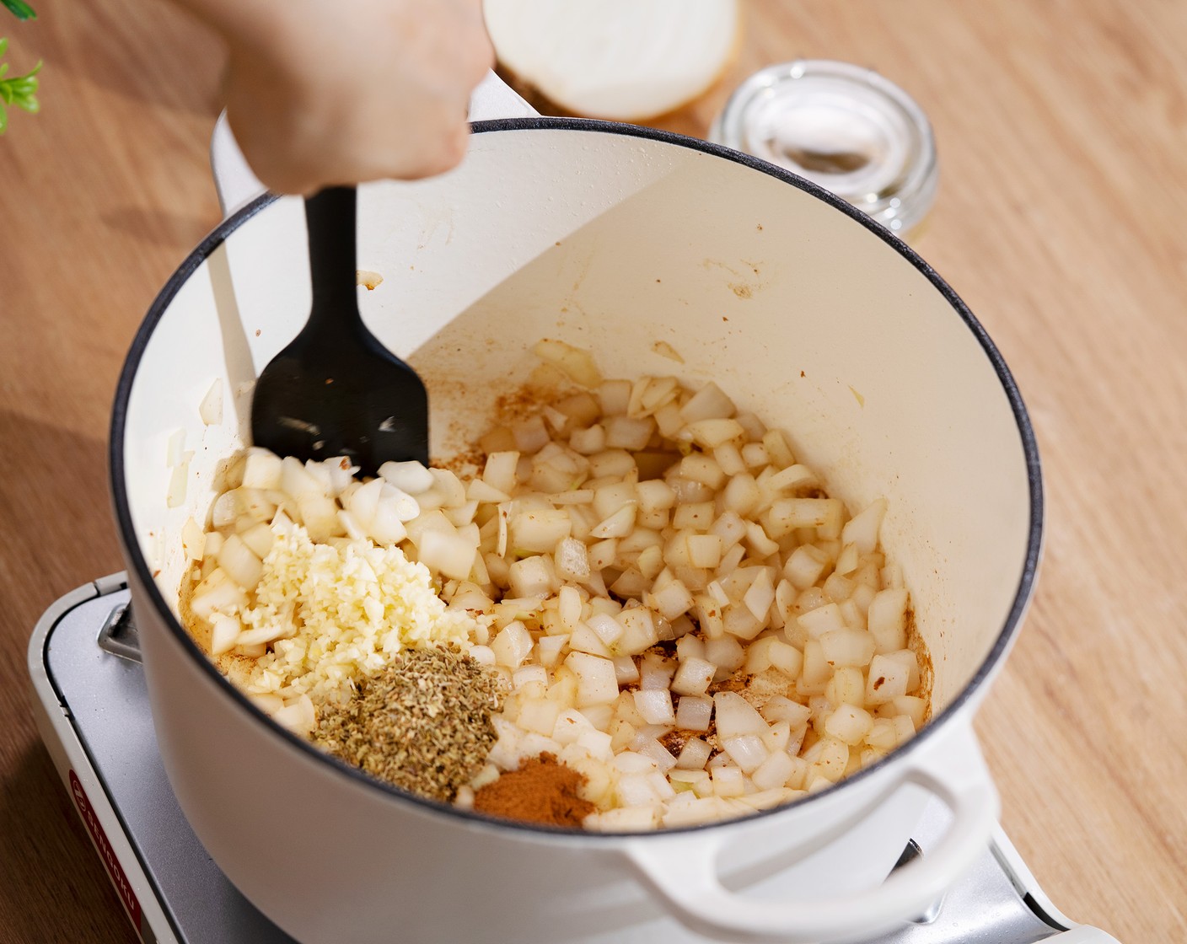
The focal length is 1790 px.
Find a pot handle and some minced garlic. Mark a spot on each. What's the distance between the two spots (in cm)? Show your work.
Pot handle: pixel (250, 186), depth ≈ 49.6 cm
Minced garlic: pixel (342, 614), depth ≈ 50.4 cm
Difference in the image plane ≈ 12.2 cm
Depth difference = 50.4 − 49.6 = 0.8 cm
Distance = √(difference in the image plane² + depth difference²) = √(12.2² + 0.8²) = 12.2 cm
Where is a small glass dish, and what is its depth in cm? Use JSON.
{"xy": [838, 136], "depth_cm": 68.1}
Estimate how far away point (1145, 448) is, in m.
0.654
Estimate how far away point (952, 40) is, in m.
0.758
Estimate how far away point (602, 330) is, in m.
0.582
